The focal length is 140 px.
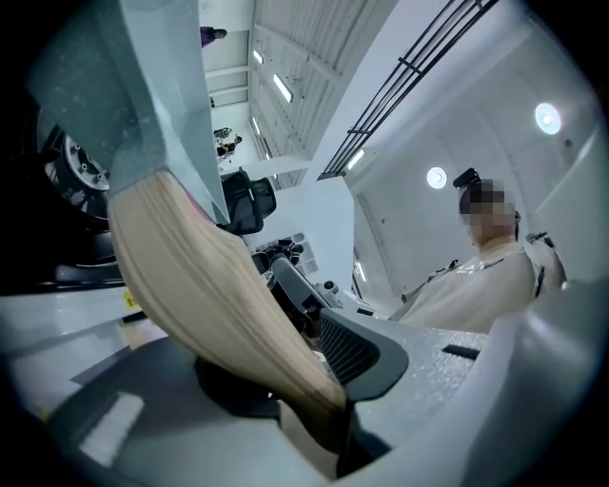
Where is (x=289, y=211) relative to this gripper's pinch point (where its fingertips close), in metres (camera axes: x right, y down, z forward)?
(-0.342, -0.747, 3.144)

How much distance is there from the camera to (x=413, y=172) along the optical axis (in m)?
2.860

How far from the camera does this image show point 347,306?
0.687 ft

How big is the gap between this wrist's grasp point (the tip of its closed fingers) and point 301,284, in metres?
0.070

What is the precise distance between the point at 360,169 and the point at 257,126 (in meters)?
3.596

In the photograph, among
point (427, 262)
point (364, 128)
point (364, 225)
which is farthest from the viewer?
point (364, 225)

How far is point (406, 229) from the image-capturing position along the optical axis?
3574 millimetres

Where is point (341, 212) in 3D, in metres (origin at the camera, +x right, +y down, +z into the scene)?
(0.966, -0.764, 3.658)

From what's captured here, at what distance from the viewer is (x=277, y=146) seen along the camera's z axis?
140.06 inches

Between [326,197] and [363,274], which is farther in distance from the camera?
[363,274]

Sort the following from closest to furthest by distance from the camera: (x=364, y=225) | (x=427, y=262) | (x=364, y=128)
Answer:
(x=364, y=128)
(x=427, y=262)
(x=364, y=225)

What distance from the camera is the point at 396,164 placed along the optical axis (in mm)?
3160

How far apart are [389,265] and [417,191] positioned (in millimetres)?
2564

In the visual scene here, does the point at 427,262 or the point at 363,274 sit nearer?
the point at 427,262

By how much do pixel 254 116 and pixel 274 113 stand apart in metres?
1.473

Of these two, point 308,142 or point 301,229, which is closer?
point 308,142

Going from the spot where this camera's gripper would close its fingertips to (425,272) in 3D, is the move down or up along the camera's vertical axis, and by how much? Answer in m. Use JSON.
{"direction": "down", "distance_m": 0.824}

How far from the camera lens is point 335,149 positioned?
7.950ft

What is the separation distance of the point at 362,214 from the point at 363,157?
1.871 m

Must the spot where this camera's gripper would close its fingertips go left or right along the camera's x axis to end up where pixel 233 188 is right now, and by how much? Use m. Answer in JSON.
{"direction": "left", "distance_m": 0.545}

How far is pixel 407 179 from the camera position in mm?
3070

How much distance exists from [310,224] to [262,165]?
167.9 centimetres

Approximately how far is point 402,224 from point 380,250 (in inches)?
47.13

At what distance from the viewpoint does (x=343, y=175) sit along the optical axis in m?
4.167

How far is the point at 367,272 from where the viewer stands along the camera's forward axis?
16.444 feet

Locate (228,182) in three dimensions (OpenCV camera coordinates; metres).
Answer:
(-0.585, -0.463, 0.995)

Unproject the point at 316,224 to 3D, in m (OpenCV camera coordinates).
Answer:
(0.292, -0.403, 3.424)
